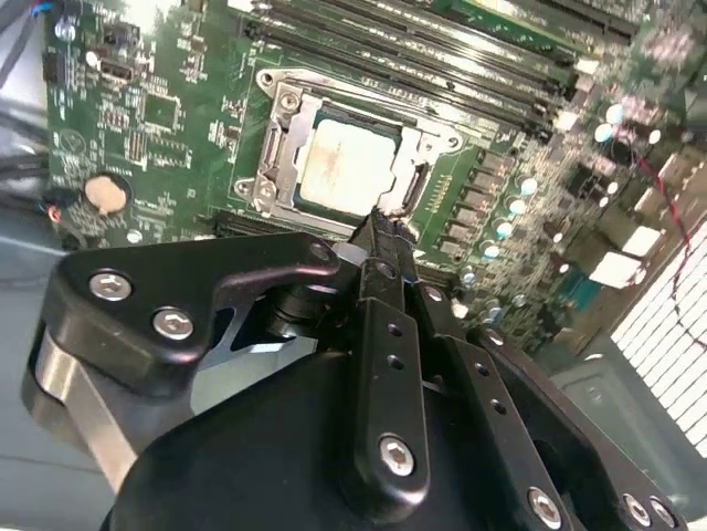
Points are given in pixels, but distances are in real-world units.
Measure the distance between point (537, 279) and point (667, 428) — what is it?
0.099m

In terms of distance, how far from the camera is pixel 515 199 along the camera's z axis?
227 mm

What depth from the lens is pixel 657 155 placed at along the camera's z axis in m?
0.214

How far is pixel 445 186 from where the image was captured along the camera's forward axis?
0.752ft

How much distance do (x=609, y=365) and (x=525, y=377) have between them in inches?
6.32

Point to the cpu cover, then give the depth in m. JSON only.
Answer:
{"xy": [270, 149], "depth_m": 0.211}

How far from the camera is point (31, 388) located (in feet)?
0.250

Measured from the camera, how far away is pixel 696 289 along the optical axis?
7.79 inches

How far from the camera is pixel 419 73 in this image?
0.652 feet

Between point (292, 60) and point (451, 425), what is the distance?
172 millimetres

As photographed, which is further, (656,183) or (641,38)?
(656,183)

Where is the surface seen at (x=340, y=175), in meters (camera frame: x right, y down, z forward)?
(-0.005, -0.043, 0.217)

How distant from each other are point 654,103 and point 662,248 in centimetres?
7.1

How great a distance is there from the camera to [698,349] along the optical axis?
0.625ft

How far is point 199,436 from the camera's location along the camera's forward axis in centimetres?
5.9

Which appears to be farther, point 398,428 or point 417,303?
point 417,303

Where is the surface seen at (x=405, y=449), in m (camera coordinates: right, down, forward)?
(0.008, 0.027, 0.064)

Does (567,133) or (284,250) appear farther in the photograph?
(567,133)
